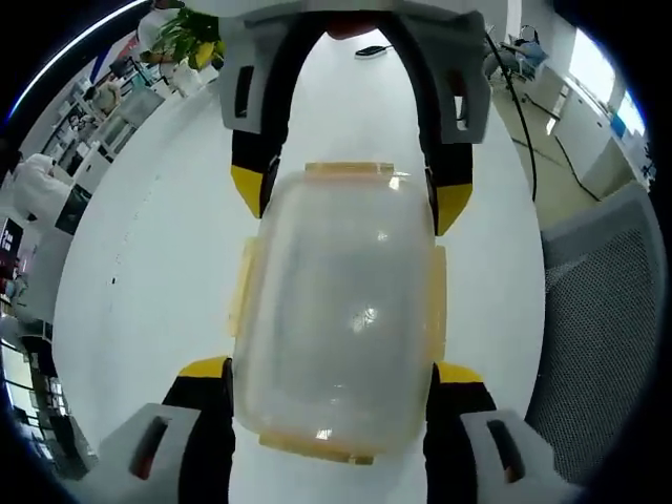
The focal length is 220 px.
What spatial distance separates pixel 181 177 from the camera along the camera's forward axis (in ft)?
0.939

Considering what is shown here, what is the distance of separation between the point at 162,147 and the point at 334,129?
42.6cm

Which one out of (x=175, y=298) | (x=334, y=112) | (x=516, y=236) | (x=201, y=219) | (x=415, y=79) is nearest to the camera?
(x=415, y=79)

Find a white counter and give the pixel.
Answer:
[138,305]

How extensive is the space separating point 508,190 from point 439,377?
24.9 centimetres

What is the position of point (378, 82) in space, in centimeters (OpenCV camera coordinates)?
(8.6, -33.2, 31.2)

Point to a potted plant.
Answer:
(189, 37)

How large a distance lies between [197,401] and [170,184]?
36.8 centimetres

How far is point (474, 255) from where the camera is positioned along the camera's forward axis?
18.1 centimetres

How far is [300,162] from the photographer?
24.8 centimetres

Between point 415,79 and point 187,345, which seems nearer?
point 415,79

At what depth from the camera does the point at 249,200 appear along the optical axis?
0.121 m

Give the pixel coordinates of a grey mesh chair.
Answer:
[603,316]

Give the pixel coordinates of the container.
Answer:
(336,316)

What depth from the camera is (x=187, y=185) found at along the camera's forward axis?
0.274 m

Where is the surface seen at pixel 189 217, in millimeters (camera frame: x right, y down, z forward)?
(-189, -55, 247)

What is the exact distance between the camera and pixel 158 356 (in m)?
0.184

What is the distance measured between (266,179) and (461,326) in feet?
0.600

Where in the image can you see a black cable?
(524, 120)

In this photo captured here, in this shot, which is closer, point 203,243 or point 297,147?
point 203,243

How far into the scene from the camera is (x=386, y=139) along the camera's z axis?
24.6cm

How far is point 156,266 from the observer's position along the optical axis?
0.752 ft
